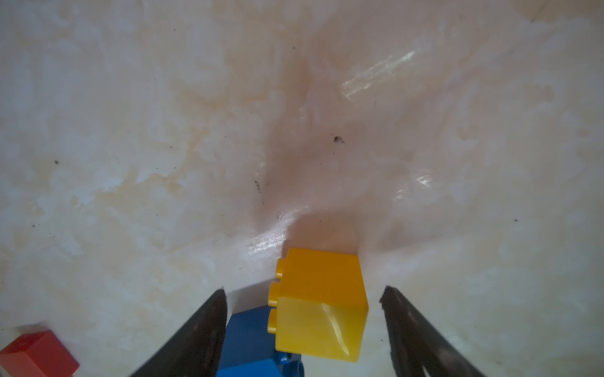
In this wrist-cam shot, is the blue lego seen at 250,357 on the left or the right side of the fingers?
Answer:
Looks like left.
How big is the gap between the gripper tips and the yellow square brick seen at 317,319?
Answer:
Something like 0.010 m.
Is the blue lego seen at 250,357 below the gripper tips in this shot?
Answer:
Yes.
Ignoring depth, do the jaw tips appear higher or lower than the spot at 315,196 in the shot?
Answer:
In the shot, the jaw tips appear lower than the spot at 315,196.
